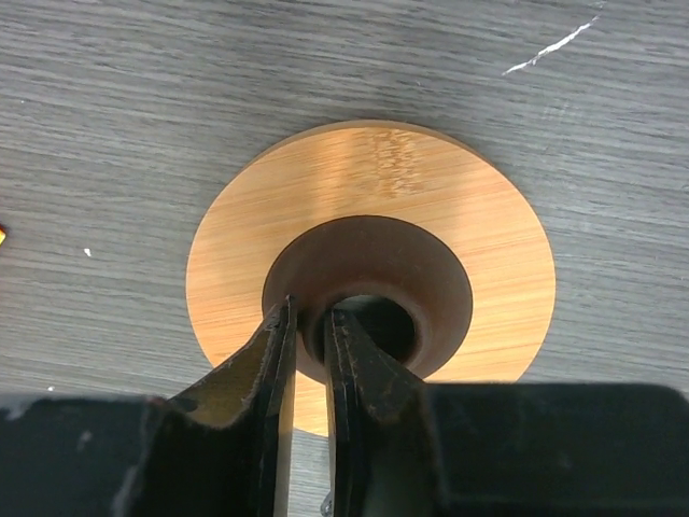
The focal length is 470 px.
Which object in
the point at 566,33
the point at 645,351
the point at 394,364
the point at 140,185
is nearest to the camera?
the point at 394,364

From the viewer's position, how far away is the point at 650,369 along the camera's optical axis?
17.7cm

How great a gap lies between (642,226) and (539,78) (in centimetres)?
6.0

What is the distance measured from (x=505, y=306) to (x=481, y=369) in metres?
0.03

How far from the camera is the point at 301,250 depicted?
0.14 metres

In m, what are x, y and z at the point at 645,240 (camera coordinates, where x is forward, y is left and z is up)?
(0.154, -0.097, 0.006)

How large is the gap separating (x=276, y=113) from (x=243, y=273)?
5.2 cm

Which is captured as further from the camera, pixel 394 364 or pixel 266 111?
pixel 266 111

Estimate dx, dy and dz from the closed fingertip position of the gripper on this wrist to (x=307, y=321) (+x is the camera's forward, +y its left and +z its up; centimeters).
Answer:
(-0.8, 0.1, 0.0)

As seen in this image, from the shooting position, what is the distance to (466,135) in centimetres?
14.0

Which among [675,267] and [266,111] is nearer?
[266,111]

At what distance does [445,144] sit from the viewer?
0.433 feet

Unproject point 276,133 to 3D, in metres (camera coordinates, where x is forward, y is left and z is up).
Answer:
(0.140, 0.021, 0.038)

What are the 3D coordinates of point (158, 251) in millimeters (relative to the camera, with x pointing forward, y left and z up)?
(159, 65, 2)

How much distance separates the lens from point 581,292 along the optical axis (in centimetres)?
16.3

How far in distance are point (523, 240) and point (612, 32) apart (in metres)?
0.06

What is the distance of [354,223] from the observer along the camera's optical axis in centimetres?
14.1

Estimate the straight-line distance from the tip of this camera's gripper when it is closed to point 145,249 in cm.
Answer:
6.4

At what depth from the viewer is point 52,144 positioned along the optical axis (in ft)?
0.47

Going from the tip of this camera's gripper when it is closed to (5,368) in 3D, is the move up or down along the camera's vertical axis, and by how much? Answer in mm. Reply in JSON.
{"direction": "down", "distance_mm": 27}

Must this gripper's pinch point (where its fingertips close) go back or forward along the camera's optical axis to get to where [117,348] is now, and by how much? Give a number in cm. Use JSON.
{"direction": "forward", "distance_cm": 3.0}

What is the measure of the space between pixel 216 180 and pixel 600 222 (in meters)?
0.12

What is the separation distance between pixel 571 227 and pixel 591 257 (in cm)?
1.4

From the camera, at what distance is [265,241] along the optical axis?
147 mm

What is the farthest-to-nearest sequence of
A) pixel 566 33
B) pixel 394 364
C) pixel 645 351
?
pixel 645 351, pixel 566 33, pixel 394 364

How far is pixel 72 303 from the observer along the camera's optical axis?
0.17 m

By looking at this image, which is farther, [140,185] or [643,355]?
[643,355]
